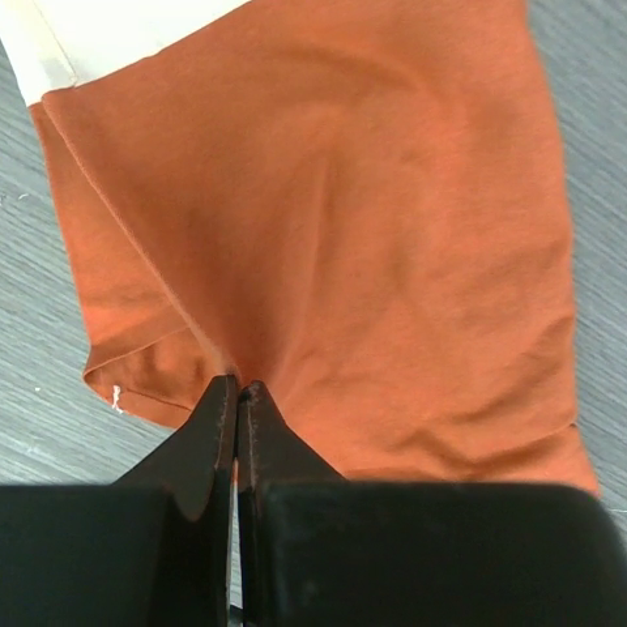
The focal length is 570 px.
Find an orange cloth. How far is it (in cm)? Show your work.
Position in the image: (308, 170)
Endpoints: (76, 278), (572, 231)
Span in pixels = √((572 − 76)² + (278 − 231)²) = 498 px
Real span ≈ 17.1 cm
Distance = focal length × real span ÷ span in pixels = 570 × 17.1 ÷ 498 = 19.6 cm
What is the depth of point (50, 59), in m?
0.175
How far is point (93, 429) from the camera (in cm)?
23.0
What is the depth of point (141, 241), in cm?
18.3
